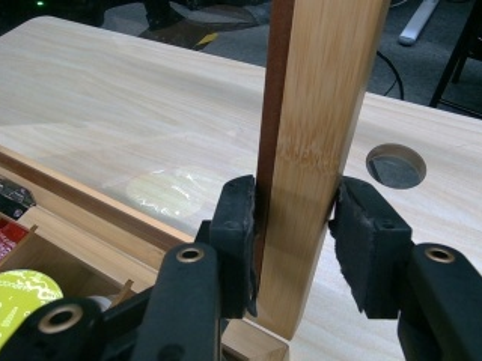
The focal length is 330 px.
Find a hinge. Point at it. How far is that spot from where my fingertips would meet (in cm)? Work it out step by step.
Where the fingertips would meet: pixel (291, 199), depth ≈ 11.2 cm
Hinge: pixel (9, 199), depth ≈ 19.4 cm
Forward = object depth − fingertip depth = 19.4 − 11.2 = 8.2 cm
Right of the fingertips ≈ -16.2 cm
Down from the fingertips ≈ 0.5 cm
Total distance = √(forward² + right² + down²) = √(8.2² + (-16.2)² + 0.5²) = 18.2 cm
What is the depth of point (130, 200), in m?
0.28
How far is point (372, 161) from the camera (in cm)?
29.0
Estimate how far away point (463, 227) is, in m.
0.24
